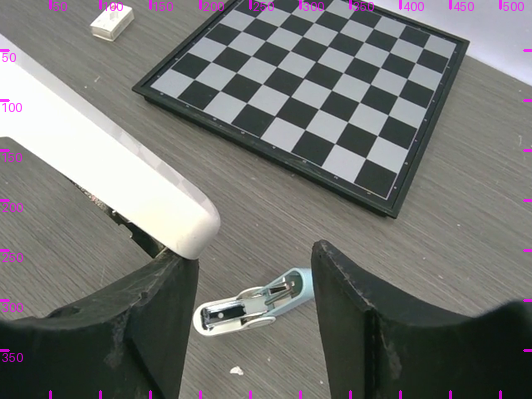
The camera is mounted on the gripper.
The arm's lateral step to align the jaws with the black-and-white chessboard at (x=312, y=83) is 0.06 metres right.
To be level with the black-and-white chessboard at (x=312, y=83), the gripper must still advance 0.30 metres.
